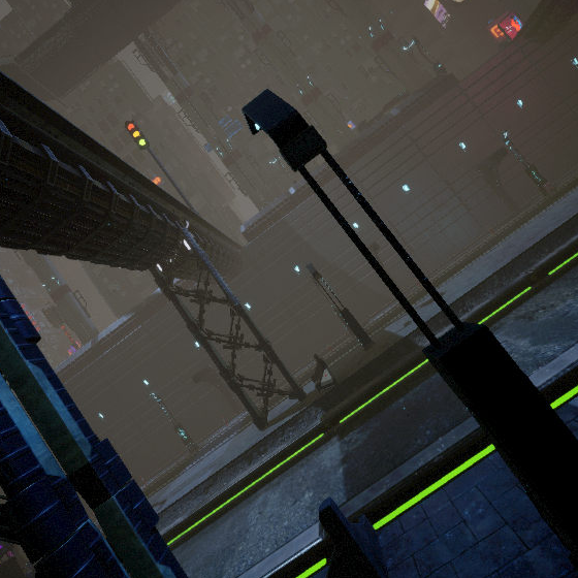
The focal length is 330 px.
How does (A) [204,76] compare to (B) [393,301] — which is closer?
(B) [393,301]

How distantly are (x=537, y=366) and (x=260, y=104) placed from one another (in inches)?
358

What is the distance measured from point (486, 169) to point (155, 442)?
126 ft

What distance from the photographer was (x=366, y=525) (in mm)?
4950

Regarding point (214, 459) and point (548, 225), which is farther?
point (214, 459)

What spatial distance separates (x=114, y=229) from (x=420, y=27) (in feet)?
165

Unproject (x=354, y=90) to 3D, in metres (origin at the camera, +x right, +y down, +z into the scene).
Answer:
(8.24, -24.91, 41.85)

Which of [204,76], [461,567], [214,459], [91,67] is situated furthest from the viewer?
[204,76]

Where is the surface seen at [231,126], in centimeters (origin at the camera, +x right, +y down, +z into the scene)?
(-641, -1820, 3736)

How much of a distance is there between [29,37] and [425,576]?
227 feet

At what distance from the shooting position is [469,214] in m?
29.2

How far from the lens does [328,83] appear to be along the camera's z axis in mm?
42195

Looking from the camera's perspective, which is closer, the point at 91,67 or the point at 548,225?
the point at 548,225

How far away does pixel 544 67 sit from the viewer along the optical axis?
2895 centimetres

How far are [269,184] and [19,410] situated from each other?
39.6 metres

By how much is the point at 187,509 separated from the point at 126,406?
1948cm

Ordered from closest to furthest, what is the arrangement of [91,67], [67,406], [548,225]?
1. [67,406]
2. [548,225]
3. [91,67]

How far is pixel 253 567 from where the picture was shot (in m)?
7.23

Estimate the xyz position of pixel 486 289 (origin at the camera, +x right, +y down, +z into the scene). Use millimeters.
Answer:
(8714, 33, 14527)

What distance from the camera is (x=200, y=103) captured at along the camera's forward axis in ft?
120

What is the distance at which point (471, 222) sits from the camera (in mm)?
29139

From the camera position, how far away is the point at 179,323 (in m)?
31.0

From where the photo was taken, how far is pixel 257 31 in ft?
119
